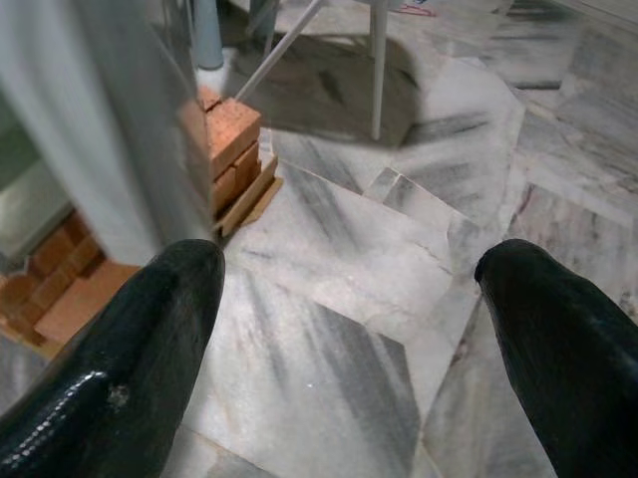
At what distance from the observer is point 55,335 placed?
2.120ft

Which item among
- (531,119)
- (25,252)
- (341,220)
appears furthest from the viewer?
(531,119)

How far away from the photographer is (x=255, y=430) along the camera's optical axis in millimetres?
706

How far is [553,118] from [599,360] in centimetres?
155.1

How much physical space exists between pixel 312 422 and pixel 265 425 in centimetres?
8.4

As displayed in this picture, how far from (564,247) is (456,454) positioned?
61.6 cm

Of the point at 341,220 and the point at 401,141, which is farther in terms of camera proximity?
the point at 401,141

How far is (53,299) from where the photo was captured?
67.1cm

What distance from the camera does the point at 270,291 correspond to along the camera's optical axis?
84.7 centimetres

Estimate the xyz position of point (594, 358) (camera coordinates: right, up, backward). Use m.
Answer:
(0.043, -0.019, -0.063)

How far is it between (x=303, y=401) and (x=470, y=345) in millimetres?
374

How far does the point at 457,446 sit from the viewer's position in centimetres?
74.8

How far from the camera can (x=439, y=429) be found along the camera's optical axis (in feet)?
2.489

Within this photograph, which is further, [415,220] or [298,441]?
[415,220]

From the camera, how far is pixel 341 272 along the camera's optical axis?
89.6cm

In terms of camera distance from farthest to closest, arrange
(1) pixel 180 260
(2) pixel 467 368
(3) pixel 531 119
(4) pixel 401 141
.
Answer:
(3) pixel 531 119, (4) pixel 401 141, (2) pixel 467 368, (1) pixel 180 260

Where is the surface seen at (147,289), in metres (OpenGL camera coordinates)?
(-0.029, -0.009, -0.069)

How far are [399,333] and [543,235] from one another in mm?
512

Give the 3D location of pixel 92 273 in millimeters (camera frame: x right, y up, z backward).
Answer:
(-400, -69, -712)

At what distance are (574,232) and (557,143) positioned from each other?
35.4 cm

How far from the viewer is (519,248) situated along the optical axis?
9.0 centimetres

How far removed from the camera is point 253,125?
2.710 ft

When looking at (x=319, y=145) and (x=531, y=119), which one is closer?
(x=319, y=145)
